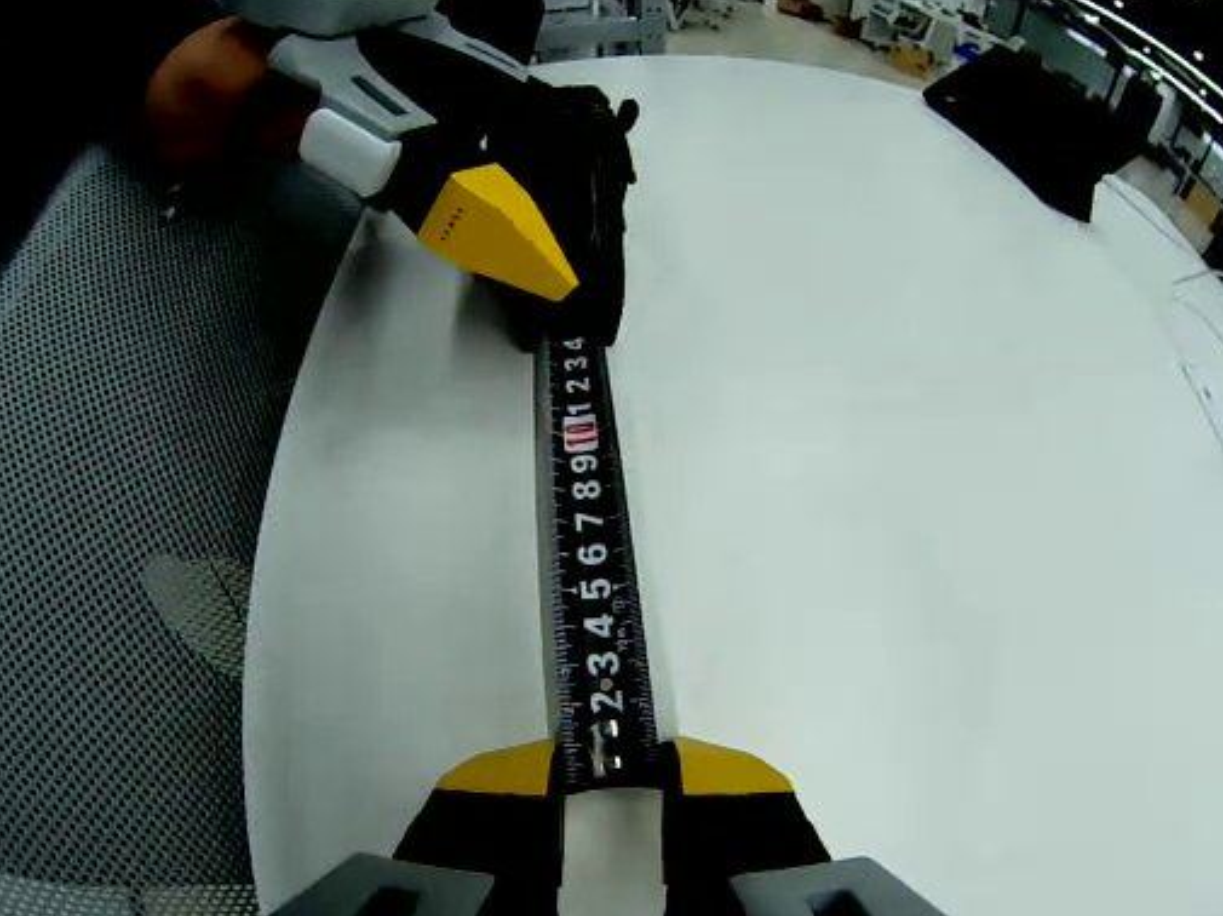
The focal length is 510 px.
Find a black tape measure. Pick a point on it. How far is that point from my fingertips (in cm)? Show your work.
Where the fingertips would meet: at (631, 718), depth: about 12.5 cm
Black tape measure: at (606, 730), depth: about 10.8 cm
Ahead = object depth - fingertip depth = 10.8 - 12.5 = -1.7 cm
Right of the fingertips: about -0.6 cm
Down from the fingertips: about -0.5 cm
Distance = sqrt(ahead^2 + right^2 + down^2) = sqrt((-1.7)^2 + (-0.6)^2 + (-0.5)^2) = 1.9 cm
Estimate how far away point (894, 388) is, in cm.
17.6
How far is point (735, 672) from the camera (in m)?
0.134
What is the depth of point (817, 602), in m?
0.142
